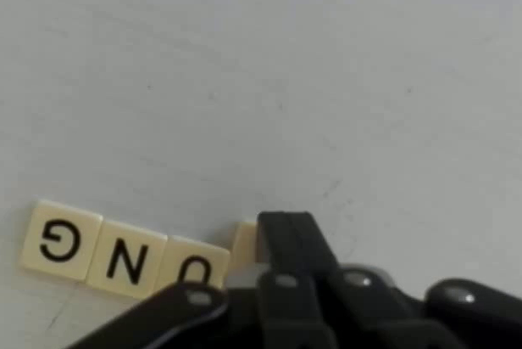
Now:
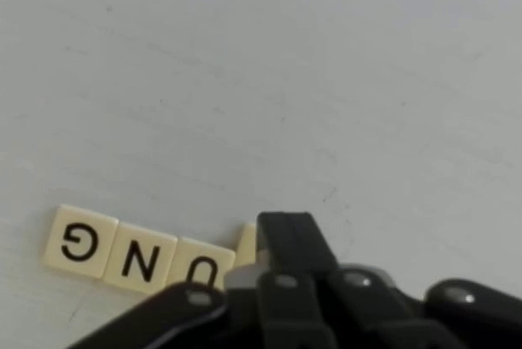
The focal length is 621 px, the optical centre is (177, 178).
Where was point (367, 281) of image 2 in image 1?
on the gripper
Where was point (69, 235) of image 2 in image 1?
[48, 233]
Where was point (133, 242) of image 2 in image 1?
[119, 241]
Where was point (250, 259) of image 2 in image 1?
[248, 258]
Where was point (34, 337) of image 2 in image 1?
[10, 346]
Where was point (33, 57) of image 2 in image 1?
[9, 38]
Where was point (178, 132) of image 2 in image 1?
[167, 121]
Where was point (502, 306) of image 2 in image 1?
on the gripper
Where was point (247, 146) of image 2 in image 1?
[242, 136]
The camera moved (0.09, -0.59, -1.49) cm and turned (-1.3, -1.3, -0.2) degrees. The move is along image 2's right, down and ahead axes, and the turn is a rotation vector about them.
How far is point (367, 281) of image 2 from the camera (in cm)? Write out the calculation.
Same point in image 1: it moves with the camera, so can't triangulate
Estimated depth ≈ 12.8 cm
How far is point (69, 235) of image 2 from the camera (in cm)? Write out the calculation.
Same point in image 1: (48, 233)
Lens distortion: small
Without the rotation = (48, 233) rotated by (1.3, 1.3, 0.2) degrees = (63, 218)
Parallax in y = 218 - 235 = -17 px
Pixels from centre = 218 - 178 = 40 px
Depth = (focal length · move down - pixels from centre · move ahead) / parallax = (621 · (-0.59) - 40 · (-1.49)) / (-17) = (-366.39 - (-59.6)) / (-17) = -306.79 / (-17) = 18.0 cm
